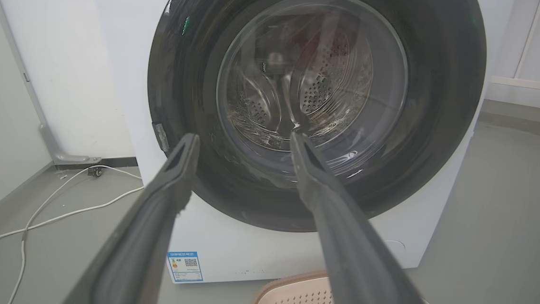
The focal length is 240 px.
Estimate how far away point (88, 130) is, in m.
1.037
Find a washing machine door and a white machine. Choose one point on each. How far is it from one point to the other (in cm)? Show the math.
Washing machine door: pixel (441, 79), depth ≈ 33.6 cm
White machine: pixel (122, 56), depth ≈ 34.1 cm
Difference in the image plane ≈ 46.8 cm
Depth difference = 34.1 - 33.6 = 0.5 cm
Total distance = √(difference in the image plane² + depth difference²) = √(46.8² + 0.5²) = 46.8 cm
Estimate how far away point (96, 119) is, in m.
1.015
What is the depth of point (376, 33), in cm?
35.1
